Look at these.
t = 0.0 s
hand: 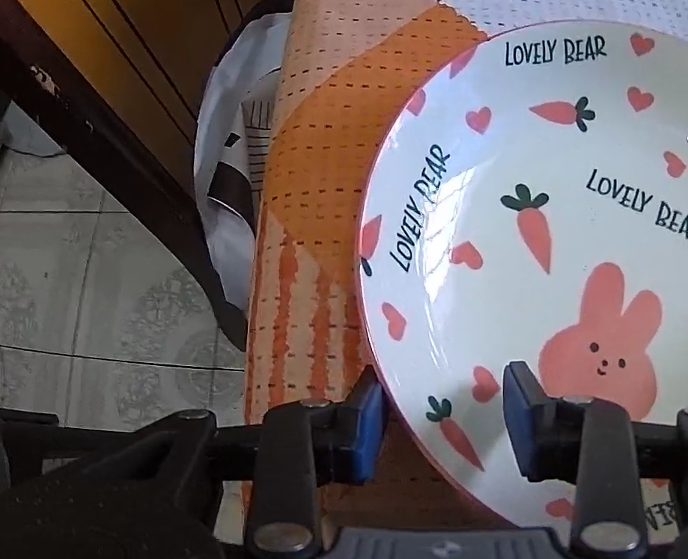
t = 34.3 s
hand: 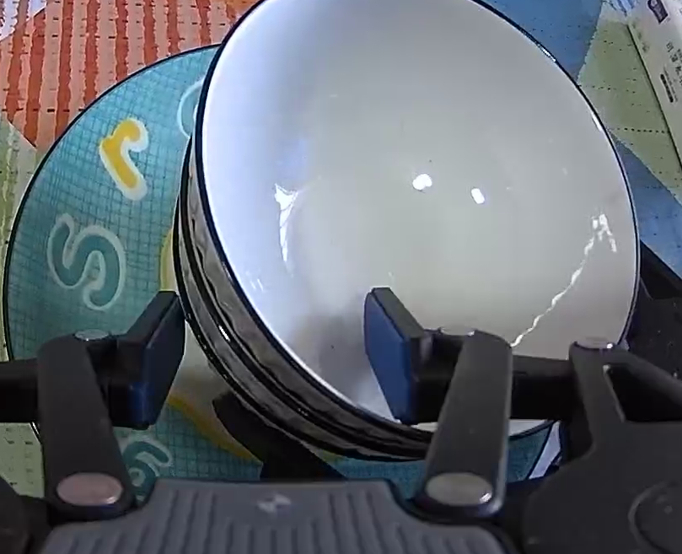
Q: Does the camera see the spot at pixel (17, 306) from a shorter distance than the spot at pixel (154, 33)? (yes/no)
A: yes
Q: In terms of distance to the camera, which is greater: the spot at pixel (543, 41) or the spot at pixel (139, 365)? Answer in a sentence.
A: When the spot at pixel (543, 41) and the spot at pixel (139, 365) are compared by camera distance, the farther is the spot at pixel (543, 41).
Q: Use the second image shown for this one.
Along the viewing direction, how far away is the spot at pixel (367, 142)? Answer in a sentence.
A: From the lens, the spot at pixel (367, 142) is about 6.4 inches away.
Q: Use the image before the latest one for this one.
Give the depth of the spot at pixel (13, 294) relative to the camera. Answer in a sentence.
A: The range from the camera to the spot at pixel (13, 294) is 41.1 inches.
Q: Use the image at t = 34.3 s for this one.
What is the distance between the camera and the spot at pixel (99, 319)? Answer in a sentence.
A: The spot at pixel (99, 319) appears at a camera distance of 7.7 inches.
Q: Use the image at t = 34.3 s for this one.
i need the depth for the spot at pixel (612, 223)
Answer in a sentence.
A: The spot at pixel (612, 223) is at a depth of 6.3 inches.
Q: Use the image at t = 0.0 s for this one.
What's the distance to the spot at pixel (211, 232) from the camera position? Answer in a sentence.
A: The spot at pixel (211, 232) lies at roughly 20.4 inches from the camera.
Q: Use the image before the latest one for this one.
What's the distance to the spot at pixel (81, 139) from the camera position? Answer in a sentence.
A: The spot at pixel (81, 139) appears at a camera distance of 13.6 inches.
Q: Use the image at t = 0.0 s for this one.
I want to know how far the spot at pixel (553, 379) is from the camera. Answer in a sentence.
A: The photo places the spot at pixel (553, 379) at a depth of 6.4 inches.
